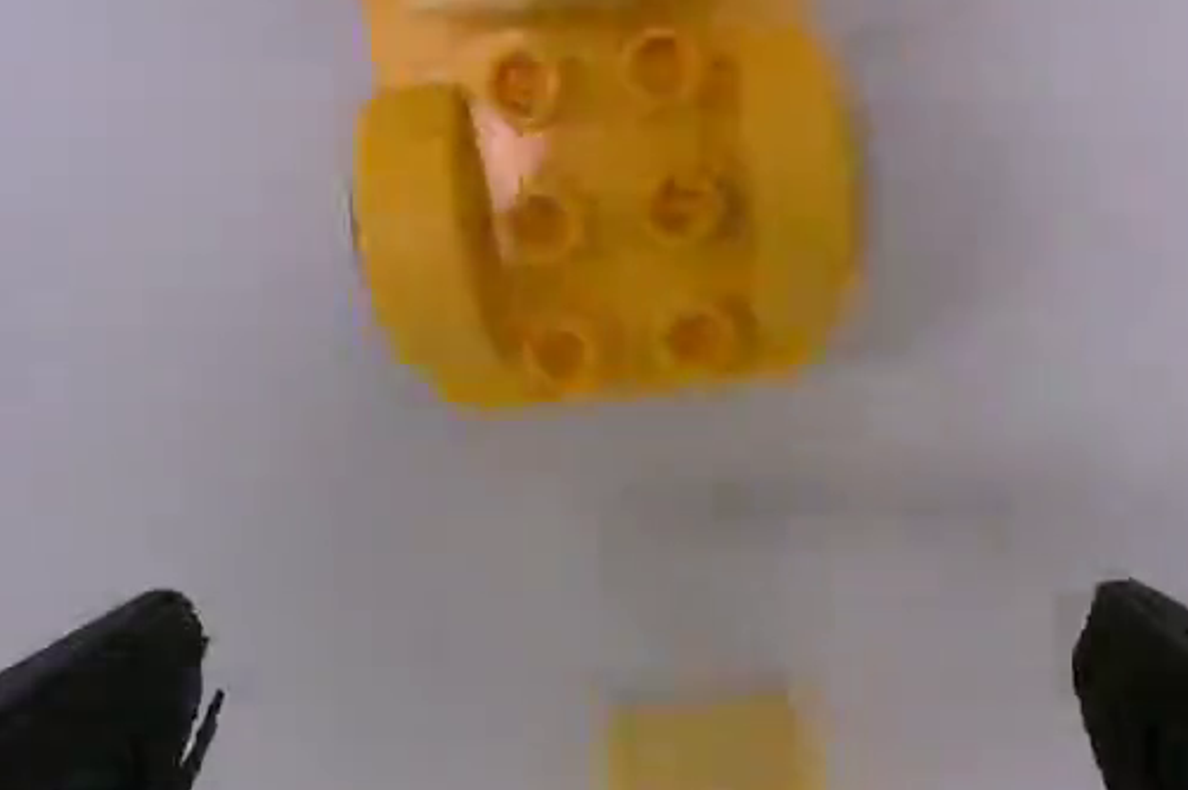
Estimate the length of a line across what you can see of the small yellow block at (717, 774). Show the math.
Physical size ~ 3.3 cm
Opposite edges: (609, 774), (817, 774)
Size in pixels = 817 - 609 = 208 px
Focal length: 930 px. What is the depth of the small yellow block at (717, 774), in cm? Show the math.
Depth = focal length * physical size / size in pixels = 930 * 3.3 / 208 = 14.8 cm
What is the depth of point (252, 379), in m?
0.131
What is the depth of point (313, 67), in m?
0.121
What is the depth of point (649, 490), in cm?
13.5
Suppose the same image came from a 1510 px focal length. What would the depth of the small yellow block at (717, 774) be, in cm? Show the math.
Depth = focal length * physical size / size in pixels = 1510 * 3.3 / 208 = 24.0 cm
